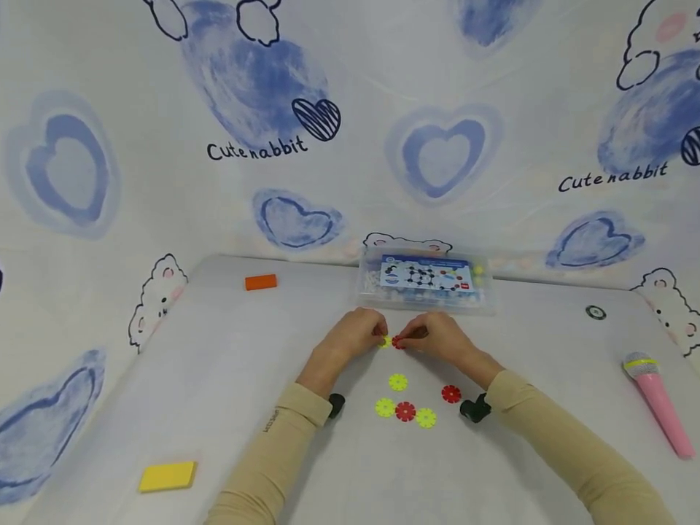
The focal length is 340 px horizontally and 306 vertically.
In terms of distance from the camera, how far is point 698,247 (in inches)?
22.33

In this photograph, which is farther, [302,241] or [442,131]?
[302,241]

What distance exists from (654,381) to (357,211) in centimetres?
62.4

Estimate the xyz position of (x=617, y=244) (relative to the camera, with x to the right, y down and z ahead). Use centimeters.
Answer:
(56.7, -4.3, 66.0)

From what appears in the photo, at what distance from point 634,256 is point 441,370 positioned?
53.1 cm

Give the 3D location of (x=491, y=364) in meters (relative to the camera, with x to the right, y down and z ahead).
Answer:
(0.210, 0.168, 0.482)

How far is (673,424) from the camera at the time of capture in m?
0.486

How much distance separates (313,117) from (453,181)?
0.247 m

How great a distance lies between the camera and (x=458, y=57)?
0.424 meters

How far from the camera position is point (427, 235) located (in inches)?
27.36

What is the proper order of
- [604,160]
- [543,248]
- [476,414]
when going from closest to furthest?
1. [476,414]
2. [604,160]
3. [543,248]

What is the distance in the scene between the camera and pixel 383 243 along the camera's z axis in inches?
29.25

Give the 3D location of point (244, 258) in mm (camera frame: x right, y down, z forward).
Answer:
(-233, -10, 782)

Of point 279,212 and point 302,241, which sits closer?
point 279,212

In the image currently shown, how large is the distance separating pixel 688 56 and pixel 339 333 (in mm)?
647

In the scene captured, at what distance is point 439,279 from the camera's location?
676 millimetres

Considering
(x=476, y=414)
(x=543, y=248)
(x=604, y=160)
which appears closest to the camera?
(x=476, y=414)

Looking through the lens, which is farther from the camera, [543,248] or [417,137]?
[543,248]

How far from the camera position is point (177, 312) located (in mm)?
692

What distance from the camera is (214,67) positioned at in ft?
1.492

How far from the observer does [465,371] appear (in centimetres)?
49.4

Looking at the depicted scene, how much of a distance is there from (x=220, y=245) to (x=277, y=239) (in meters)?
0.121

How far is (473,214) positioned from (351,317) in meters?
0.320
